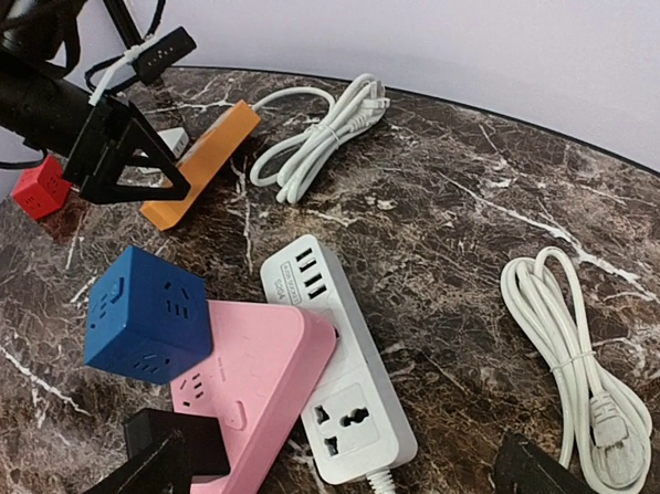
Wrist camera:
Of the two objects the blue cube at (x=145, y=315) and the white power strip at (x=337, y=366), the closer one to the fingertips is the white power strip.
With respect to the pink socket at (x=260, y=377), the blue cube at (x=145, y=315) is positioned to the left in the frame.
